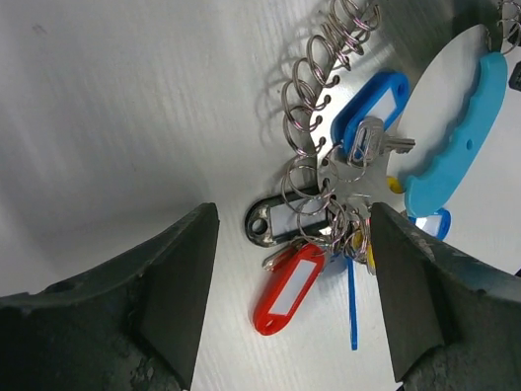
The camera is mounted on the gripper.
Q1. If the image is rotated 180 degrees, which side of the red tag at <288, 285> does the silver key at <372, 142> end up on: left or right?
(1) right
(2) left
A1. (2) left

Q2. Which way in the image would the red tag at <288, 285> need to slide to cover the silver key at <372, 142>, right or left?
(1) right
(2) left
A2. (1) right

Q3. If the robot must leave behind whichever item appears nearer the bottom of the photo, which of the silver key at <372, 142> or the red tag at <288, 285> does it take?
(1) the silver key
(2) the red tag
A3. (1) the silver key

